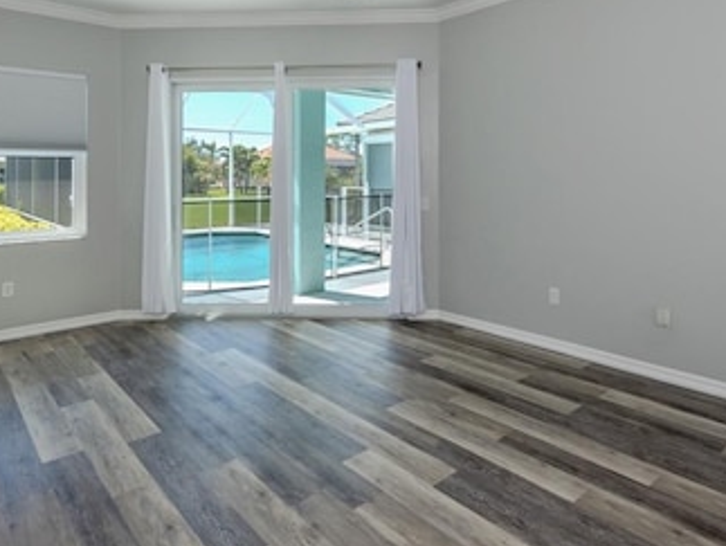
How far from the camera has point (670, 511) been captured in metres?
2.31

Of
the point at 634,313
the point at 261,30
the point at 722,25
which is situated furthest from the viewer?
the point at 261,30

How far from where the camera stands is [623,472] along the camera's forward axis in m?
2.56

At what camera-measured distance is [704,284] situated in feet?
10.8

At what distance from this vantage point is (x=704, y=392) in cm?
338

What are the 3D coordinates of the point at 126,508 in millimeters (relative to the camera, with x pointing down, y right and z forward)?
(892, -936, 2252)

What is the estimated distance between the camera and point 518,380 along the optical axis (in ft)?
11.6

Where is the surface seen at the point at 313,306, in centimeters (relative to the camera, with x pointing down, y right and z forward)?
(24, -46, 491)

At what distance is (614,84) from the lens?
345cm

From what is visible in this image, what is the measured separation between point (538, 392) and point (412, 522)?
1.46m

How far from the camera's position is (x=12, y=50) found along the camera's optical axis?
385 cm

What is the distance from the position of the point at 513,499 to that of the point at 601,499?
353 mm

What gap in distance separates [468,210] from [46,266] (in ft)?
11.6

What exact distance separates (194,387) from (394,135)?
8.54ft

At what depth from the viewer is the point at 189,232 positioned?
493 centimetres

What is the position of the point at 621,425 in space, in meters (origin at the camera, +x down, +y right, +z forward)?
(0.74, 1.33, 2.97)

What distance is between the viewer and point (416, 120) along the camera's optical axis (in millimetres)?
4473

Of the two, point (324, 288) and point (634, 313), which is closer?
point (634, 313)

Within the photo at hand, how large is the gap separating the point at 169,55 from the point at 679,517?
460 cm

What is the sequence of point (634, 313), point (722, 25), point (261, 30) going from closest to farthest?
point (722, 25), point (634, 313), point (261, 30)

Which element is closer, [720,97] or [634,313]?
[720,97]

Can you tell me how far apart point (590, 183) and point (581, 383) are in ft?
4.36

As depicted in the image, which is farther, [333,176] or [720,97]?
[333,176]
